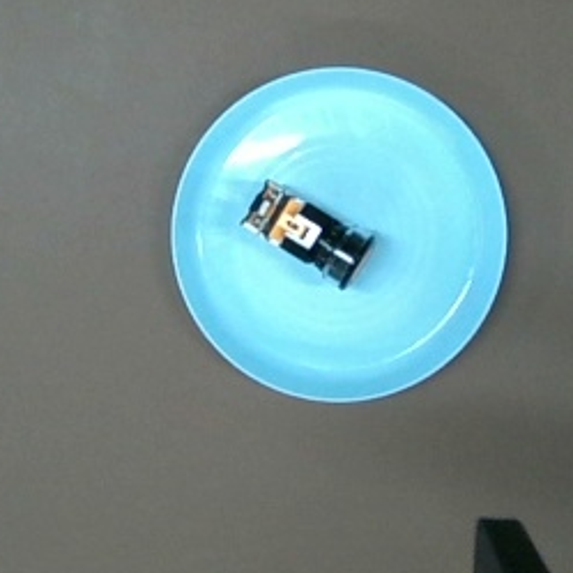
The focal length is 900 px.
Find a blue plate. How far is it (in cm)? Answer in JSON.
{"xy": [360, 141], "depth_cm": 50.5}
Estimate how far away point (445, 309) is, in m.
0.499
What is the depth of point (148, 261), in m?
0.528
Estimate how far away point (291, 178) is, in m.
0.510
